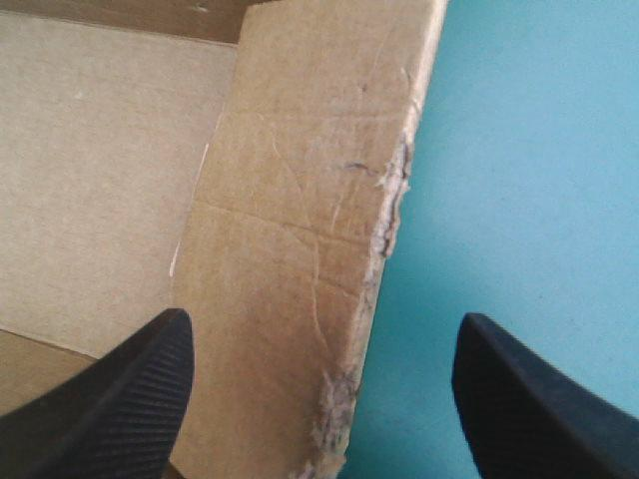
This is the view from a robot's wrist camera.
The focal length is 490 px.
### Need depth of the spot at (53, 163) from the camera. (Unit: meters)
About 0.262 m.

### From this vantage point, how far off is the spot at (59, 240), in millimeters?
About 257 mm.

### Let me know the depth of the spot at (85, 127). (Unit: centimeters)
About 26.0 cm.

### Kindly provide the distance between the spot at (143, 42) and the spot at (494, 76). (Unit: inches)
About 6.9 in.

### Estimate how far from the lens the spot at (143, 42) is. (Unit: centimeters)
About 25.7 cm.

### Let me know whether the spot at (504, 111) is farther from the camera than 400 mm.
No.

